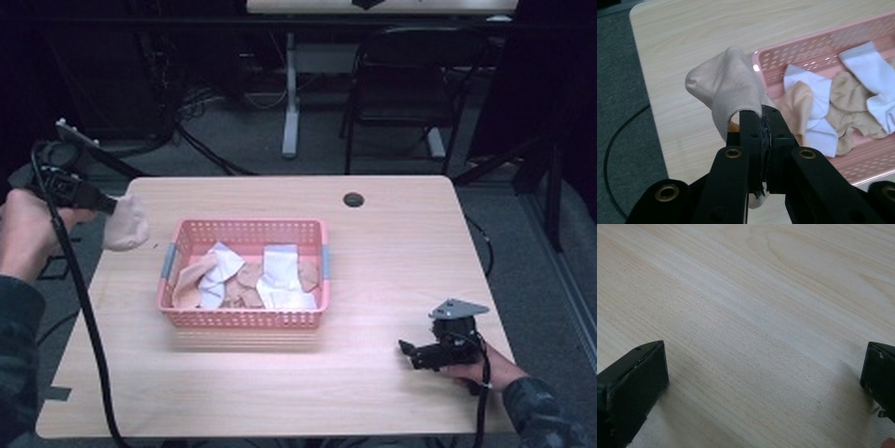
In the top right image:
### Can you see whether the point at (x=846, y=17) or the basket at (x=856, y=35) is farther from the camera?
point at (x=846, y=17)

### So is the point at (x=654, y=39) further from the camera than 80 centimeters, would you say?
no

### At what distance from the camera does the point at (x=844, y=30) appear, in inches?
12.1

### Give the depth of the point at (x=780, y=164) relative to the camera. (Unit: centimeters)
8.3

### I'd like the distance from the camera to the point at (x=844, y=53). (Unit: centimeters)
36.4

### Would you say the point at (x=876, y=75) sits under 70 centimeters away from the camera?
yes

